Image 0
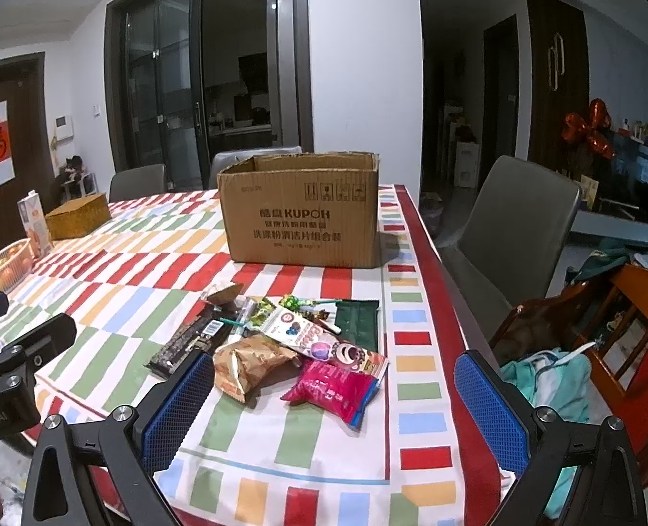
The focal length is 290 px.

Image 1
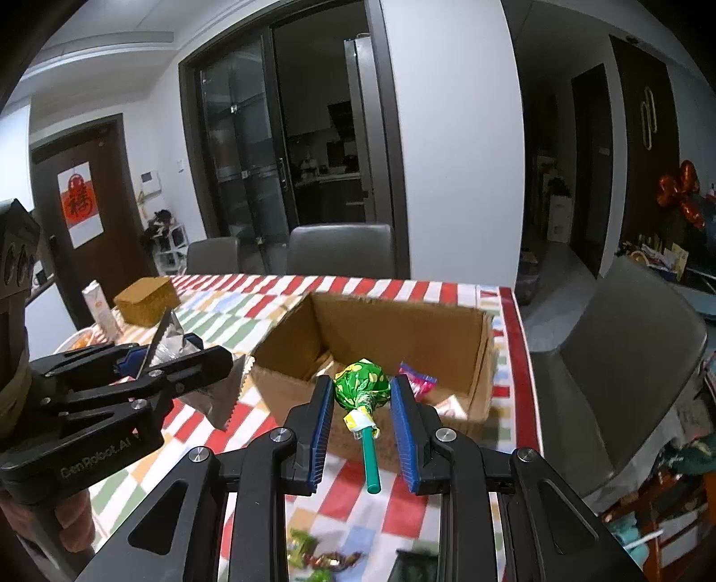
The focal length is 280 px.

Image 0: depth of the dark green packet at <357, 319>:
32 centimetres
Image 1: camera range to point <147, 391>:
8 centimetres
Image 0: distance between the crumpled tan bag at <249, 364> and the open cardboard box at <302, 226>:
22 centimetres
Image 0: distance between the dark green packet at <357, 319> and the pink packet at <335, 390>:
11 centimetres
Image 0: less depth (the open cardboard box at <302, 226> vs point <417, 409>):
point <417, 409>
